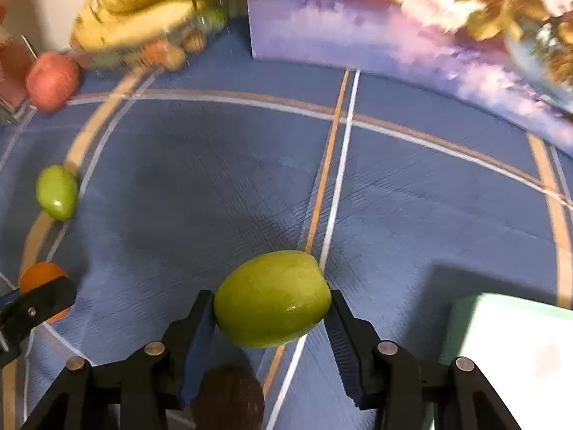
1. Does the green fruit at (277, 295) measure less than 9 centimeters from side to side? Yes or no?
yes
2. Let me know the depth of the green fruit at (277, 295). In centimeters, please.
9.7
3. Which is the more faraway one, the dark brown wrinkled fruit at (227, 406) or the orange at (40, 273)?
orange
